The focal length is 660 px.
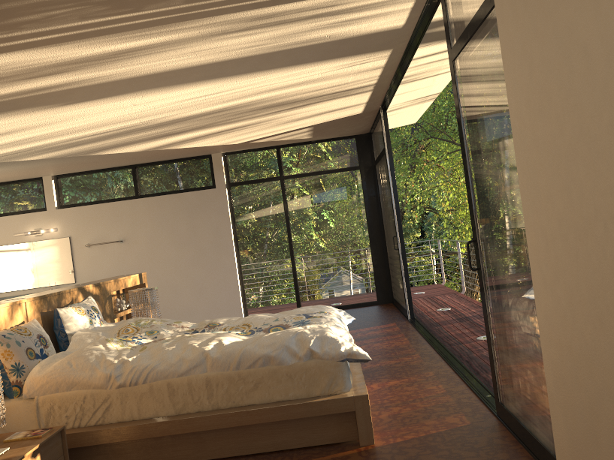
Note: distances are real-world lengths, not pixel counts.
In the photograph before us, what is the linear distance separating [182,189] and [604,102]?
328 inches

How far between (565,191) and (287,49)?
101 inches

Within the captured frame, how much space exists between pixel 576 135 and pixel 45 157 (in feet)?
14.4

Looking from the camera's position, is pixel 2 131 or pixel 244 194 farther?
pixel 244 194

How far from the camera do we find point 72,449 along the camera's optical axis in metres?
3.64

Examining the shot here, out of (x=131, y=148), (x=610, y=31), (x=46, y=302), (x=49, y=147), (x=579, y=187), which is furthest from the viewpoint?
(x=131, y=148)

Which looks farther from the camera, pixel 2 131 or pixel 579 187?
pixel 2 131

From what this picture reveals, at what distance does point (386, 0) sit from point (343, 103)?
2871mm

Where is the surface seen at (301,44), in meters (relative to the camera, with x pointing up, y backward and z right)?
(1.18, -4.23, -0.03)

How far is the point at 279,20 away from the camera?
3.65 metres

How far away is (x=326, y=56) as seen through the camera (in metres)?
4.70

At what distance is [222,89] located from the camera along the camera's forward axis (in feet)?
15.7

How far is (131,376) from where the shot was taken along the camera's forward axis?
365 centimetres

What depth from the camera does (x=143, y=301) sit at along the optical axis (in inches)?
238

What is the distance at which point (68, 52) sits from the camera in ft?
10.6

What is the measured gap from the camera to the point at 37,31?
2.89 meters

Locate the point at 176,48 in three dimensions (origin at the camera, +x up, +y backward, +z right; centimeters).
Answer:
(99, -362, -71)

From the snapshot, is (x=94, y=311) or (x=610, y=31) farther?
(x=94, y=311)

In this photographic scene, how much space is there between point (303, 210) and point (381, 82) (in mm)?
3695

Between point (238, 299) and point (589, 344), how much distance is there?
7733 millimetres

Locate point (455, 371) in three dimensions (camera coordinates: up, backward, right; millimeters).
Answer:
(-1036, -4823, 1085)

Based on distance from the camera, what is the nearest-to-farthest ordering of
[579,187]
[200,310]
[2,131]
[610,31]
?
[610,31] → [579,187] → [2,131] → [200,310]

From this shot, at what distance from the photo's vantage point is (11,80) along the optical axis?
11.1 ft
